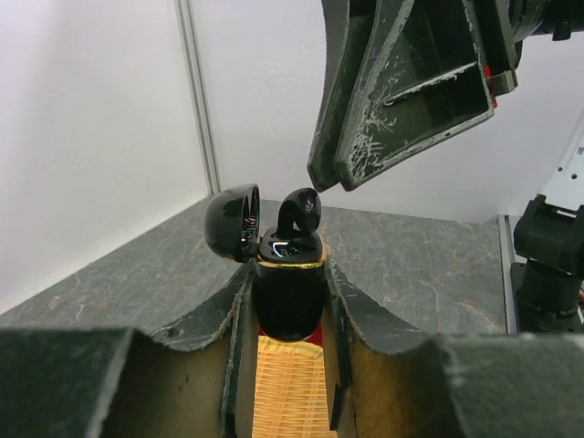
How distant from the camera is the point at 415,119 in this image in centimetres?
15.1

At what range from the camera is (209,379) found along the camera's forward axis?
50 mm

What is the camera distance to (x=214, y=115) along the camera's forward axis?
3.085 feet

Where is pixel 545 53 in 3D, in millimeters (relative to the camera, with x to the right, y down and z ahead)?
(429, -289, 612)

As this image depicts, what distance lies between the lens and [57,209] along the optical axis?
0.651m

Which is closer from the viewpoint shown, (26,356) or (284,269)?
(26,356)

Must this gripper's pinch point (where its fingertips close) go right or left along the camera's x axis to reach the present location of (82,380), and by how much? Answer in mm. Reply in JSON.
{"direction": "left", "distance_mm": 17}

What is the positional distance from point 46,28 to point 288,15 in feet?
1.487

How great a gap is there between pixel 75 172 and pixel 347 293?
725 mm

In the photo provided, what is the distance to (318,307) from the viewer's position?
0.121m

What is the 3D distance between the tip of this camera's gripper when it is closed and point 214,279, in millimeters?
483

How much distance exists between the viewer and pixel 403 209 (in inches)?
32.45

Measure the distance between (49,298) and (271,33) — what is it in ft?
2.245

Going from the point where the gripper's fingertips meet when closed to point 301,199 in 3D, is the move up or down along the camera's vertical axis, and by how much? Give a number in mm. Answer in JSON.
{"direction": "up", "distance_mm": 26}

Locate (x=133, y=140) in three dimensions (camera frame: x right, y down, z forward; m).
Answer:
(-0.358, -0.174, 0.780)

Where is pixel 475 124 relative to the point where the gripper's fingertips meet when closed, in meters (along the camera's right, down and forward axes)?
(0.081, -0.061, 0.008)

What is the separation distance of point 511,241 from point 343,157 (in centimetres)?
64.2

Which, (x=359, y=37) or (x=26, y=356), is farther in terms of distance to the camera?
(x=359, y=37)

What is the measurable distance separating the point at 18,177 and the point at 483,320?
748 millimetres

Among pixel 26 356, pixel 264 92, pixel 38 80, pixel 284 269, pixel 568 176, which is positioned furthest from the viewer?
pixel 264 92

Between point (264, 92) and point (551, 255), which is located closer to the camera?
point (551, 255)

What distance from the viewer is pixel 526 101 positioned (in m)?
0.651

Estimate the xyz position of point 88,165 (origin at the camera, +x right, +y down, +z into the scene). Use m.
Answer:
(-0.409, -0.107, 0.693)

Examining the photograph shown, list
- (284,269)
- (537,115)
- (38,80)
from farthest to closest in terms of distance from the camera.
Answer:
1. (537,115)
2. (38,80)
3. (284,269)

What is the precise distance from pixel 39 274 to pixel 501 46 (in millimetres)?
753

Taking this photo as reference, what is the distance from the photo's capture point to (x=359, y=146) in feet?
0.440

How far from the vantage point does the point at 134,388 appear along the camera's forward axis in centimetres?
3.4
